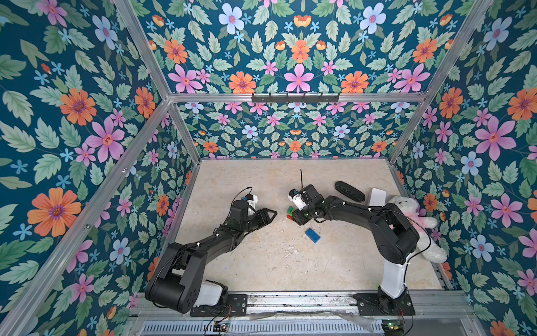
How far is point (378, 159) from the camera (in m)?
1.246
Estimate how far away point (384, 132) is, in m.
1.124
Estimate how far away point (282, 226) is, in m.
0.951
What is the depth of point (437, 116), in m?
0.918
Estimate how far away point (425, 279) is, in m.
0.810
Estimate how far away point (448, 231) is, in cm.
85.8
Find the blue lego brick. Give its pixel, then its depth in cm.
(314, 237), 90.4 cm
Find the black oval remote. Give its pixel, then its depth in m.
(343, 187), 1.058 m
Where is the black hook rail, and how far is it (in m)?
(319, 99), 0.932 m
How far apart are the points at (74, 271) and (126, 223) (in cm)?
20.2
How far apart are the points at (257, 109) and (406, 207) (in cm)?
82.3
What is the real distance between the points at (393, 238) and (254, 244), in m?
0.584
